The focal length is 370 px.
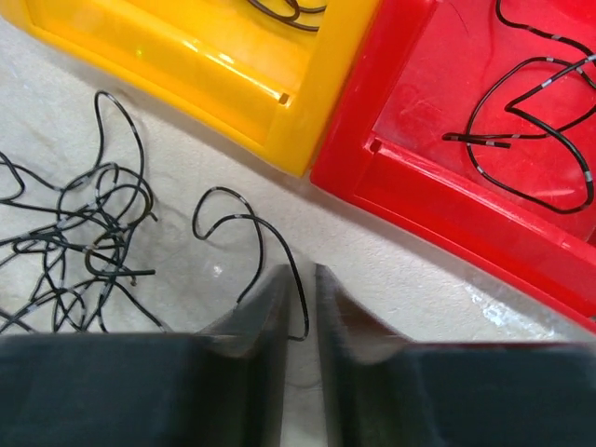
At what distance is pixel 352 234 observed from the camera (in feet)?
0.500

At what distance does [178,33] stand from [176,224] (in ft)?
0.246

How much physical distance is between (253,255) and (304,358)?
0.048 meters

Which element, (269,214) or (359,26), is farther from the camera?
(269,214)

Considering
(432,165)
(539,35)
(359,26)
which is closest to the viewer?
(359,26)

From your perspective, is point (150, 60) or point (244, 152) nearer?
point (150, 60)

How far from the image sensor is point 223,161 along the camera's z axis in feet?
0.504

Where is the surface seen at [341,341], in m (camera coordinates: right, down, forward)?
(0.007, 0.022, 0.073)

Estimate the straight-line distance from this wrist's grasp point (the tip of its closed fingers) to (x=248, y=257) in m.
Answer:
0.024

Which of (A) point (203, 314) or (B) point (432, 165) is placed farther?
(A) point (203, 314)

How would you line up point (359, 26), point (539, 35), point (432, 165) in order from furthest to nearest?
point (539, 35) → point (432, 165) → point (359, 26)

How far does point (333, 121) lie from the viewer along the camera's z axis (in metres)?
0.102

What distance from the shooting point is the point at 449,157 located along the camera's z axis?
14.7cm

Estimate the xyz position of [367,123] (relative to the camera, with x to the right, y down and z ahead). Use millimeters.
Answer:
(17, -28, 98)

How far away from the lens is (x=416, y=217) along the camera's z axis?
0.382ft

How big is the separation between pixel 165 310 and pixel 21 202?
0.258 feet

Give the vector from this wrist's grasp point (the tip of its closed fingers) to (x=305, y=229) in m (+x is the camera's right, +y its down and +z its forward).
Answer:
(0.002, -0.018, 0.004)

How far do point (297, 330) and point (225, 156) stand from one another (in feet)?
0.258

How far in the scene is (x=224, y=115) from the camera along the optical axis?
11.9cm

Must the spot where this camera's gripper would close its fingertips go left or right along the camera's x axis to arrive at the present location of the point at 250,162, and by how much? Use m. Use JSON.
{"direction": "left", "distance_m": 0.021}

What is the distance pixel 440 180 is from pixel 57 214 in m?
0.155

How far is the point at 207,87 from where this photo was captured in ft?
0.375

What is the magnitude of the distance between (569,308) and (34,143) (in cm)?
21.6

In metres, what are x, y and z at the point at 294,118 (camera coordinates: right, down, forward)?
(-0.003, -0.032, 0.106)

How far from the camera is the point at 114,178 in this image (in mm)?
156

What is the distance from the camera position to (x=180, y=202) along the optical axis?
0.155 meters

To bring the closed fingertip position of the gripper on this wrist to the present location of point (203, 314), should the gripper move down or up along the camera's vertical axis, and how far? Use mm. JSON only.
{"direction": "down", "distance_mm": 18}
